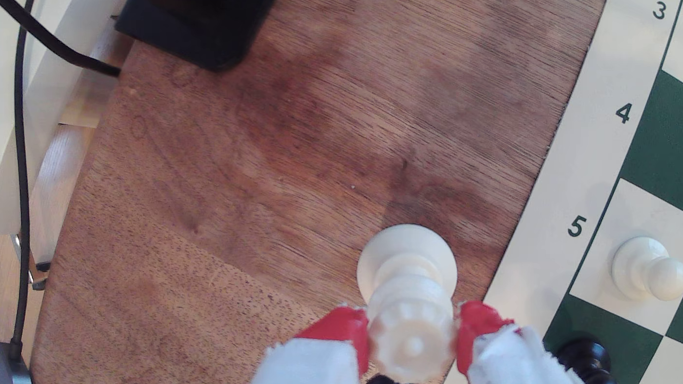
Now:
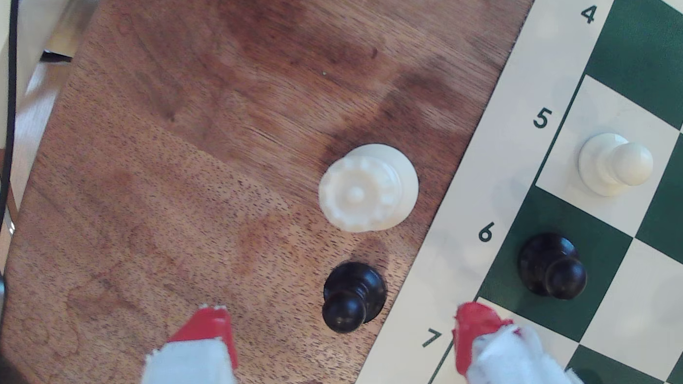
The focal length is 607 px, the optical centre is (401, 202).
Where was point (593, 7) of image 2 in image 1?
[628, 105]
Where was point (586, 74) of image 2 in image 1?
[621, 178]
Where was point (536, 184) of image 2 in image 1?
[570, 292]
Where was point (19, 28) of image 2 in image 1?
[24, 116]
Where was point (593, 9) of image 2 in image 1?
[628, 107]
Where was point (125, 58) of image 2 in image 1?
[141, 163]
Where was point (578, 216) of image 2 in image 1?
[611, 320]
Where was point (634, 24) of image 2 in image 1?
[669, 119]
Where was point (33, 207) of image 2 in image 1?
[55, 309]
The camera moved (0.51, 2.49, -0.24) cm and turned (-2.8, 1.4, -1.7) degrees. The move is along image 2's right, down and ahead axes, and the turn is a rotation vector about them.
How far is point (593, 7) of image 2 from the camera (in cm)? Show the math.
Same point in image 1: (628, 105)
Lens distortion: too large to triangulate
Depth by eye: about 16.8 cm
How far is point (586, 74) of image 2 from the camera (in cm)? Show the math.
Same point in image 1: (621, 178)
Lens distortion: too large to triangulate
Depth by eye: about 17.0 cm
